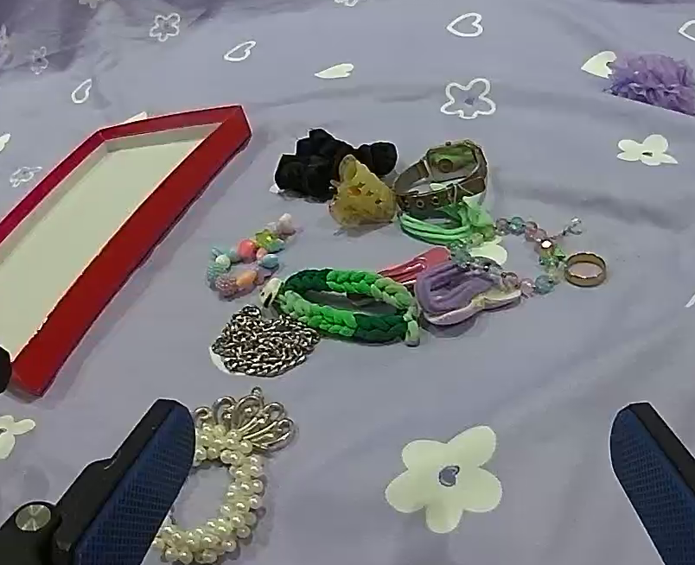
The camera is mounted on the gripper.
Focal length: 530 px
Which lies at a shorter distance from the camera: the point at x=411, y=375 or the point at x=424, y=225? The point at x=411, y=375.
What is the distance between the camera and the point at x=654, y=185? ~285 mm.
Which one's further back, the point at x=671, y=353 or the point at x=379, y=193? The point at x=379, y=193.
